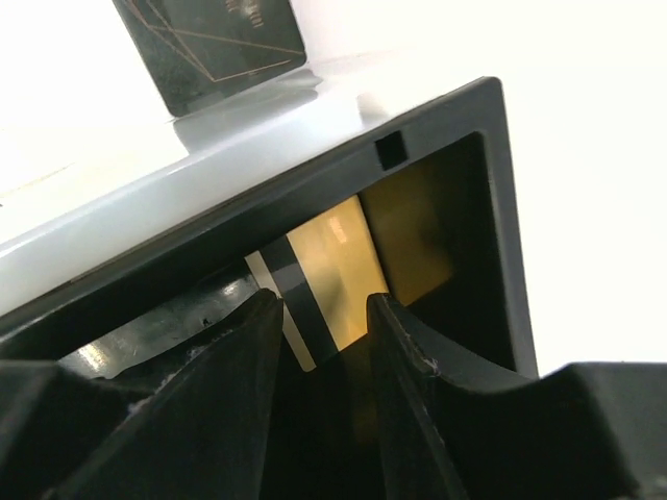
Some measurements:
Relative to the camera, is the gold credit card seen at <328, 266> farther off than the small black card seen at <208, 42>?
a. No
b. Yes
b. Yes

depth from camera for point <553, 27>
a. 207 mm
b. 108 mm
a. 207 mm

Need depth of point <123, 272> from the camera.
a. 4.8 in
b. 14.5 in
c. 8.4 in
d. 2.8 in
d. 2.8 in

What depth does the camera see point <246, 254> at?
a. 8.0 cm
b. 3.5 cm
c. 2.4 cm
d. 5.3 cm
a. 8.0 cm

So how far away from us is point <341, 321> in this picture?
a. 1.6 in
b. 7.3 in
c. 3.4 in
b. 7.3 in

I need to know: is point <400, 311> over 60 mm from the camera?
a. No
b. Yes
b. Yes

